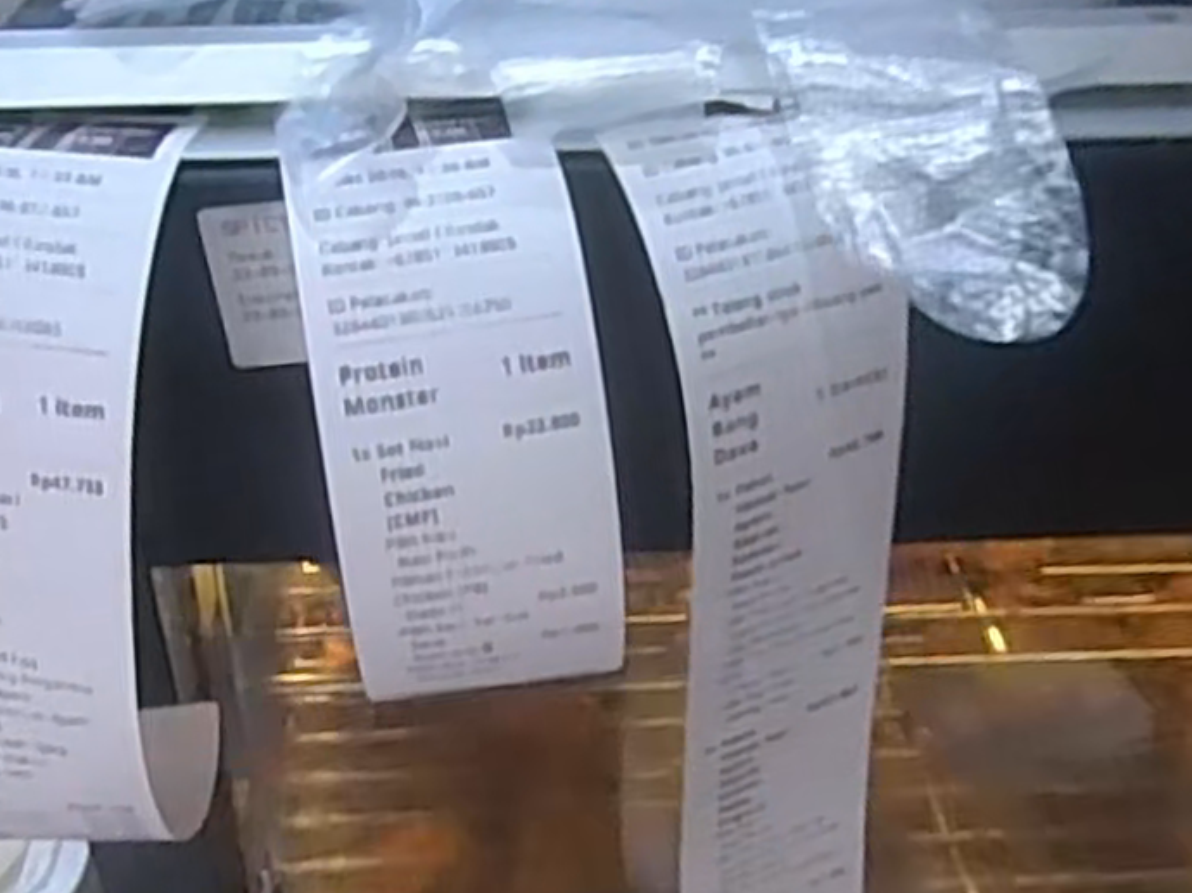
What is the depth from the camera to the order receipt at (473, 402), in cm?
25.9
